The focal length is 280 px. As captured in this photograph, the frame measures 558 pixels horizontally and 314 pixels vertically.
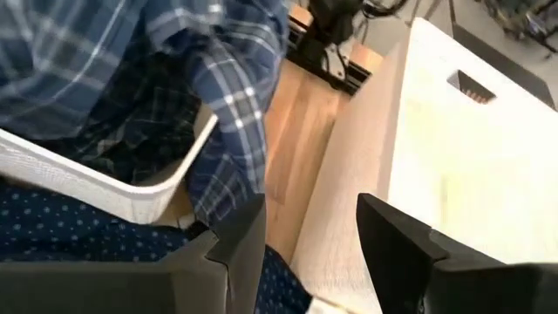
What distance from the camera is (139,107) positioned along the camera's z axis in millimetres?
290

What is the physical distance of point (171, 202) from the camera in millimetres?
346

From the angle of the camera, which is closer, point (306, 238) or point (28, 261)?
point (28, 261)

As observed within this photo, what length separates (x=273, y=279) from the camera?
31.4 cm

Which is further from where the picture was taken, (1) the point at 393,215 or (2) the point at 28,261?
(2) the point at 28,261

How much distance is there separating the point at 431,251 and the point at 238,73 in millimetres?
177

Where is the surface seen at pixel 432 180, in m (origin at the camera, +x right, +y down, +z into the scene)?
(0.290, 0.041, 0.548)

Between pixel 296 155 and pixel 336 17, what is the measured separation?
0.240m

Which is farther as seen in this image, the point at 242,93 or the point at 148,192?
the point at 242,93

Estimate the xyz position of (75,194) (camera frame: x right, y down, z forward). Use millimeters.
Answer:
(-182, 32, 245)

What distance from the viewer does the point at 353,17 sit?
1.577 feet

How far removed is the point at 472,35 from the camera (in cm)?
305.1

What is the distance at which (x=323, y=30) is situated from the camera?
0.502 meters

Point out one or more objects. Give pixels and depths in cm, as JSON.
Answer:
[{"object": "bins", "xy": [357, 157], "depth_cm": 32.6}]

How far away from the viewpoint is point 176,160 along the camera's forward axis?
323 millimetres

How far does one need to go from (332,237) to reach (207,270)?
254 mm

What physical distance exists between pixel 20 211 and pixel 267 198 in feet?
0.875

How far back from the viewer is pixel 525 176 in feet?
1.411
